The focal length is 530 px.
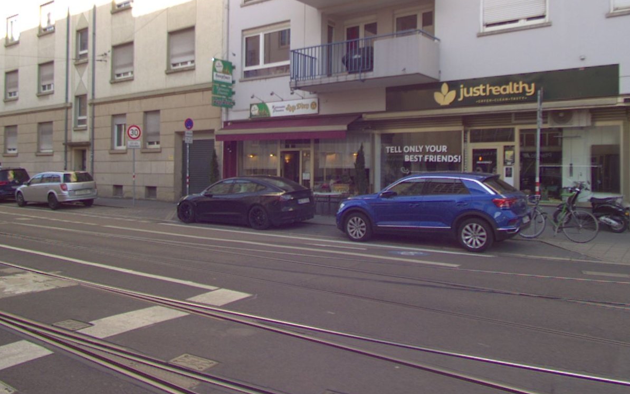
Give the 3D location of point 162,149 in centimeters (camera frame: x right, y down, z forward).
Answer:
(-653, -198, 2204)

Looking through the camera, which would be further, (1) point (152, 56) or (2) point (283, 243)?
(1) point (152, 56)

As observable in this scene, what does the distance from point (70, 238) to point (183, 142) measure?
7.72 meters

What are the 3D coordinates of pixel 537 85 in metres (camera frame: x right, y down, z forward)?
(5.60, -2.76, 13.61)

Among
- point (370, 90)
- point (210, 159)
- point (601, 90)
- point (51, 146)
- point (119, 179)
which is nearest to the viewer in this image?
point (601, 90)

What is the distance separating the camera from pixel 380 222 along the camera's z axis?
11657 mm

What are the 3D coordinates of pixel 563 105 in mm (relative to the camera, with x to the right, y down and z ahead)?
(6100, -2204, 13395)

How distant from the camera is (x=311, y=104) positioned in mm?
17565

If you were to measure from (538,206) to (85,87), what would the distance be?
865 inches

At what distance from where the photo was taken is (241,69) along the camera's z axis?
19429mm

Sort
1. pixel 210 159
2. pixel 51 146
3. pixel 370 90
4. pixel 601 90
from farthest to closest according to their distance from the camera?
pixel 51 146 > pixel 210 159 > pixel 370 90 > pixel 601 90

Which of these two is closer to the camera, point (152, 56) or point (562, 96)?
point (562, 96)

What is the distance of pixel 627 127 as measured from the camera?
14.3 metres

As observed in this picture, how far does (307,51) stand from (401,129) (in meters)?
4.13

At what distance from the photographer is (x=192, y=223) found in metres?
15.7

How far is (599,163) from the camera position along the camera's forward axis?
47.9 feet

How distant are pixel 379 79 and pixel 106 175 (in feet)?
50.2

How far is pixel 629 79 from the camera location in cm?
1253

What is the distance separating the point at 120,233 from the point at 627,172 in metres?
12.9

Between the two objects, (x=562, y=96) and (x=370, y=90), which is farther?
(x=370, y=90)

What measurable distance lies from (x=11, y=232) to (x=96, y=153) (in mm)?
13778

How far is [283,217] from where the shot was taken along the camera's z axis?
13.7 meters

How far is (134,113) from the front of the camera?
75.8 feet
